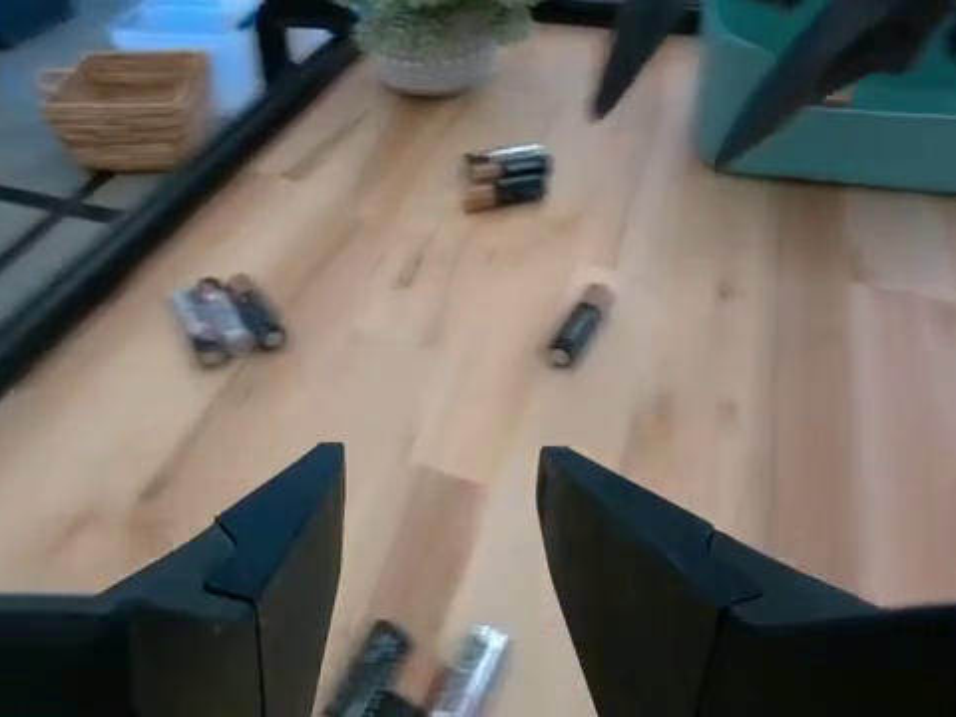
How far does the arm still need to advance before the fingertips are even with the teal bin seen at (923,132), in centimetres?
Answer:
25.4 cm
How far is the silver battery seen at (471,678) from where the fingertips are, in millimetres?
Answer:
114 mm
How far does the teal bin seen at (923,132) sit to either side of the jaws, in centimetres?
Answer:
Right: 26.5 cm
